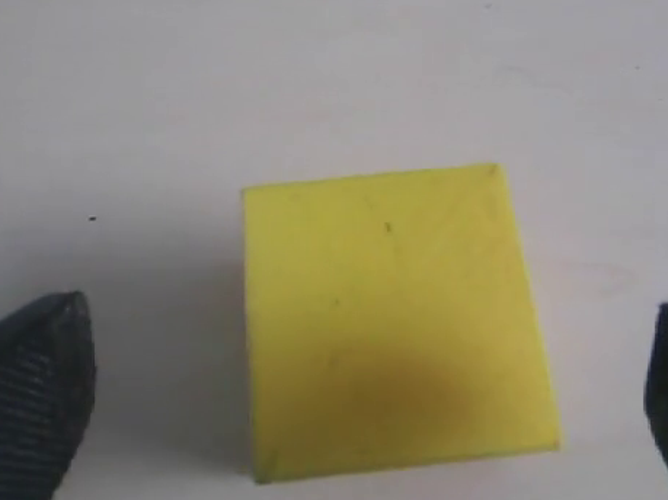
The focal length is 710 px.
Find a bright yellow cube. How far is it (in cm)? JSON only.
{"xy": [396, 345], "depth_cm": 14.5}
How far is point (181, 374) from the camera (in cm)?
20.0
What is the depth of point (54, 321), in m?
0.10
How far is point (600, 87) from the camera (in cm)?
23.9
